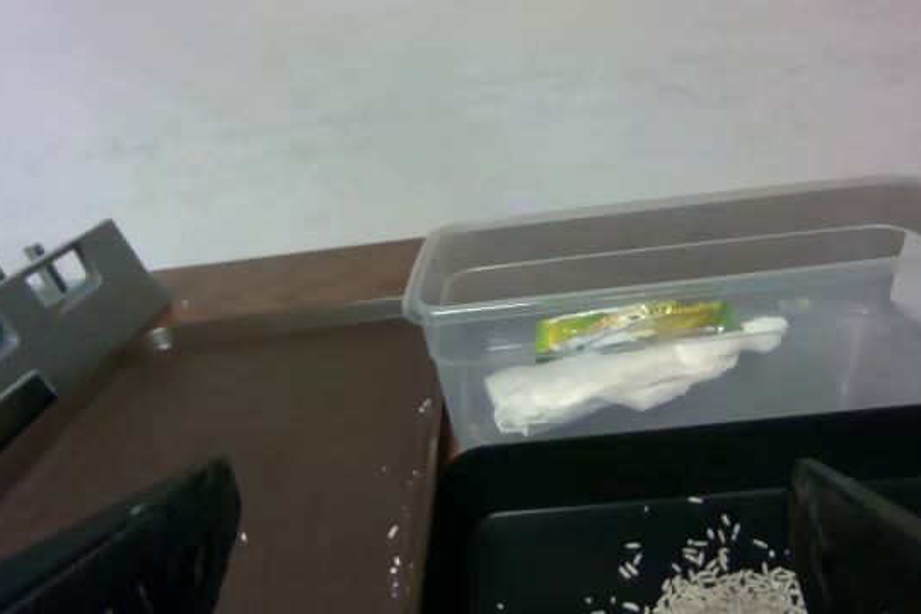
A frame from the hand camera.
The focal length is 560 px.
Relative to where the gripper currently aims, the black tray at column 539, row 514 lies 1.8 cm to the right and 14.7 cm down.
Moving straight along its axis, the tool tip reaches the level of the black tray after 14.4 cm.
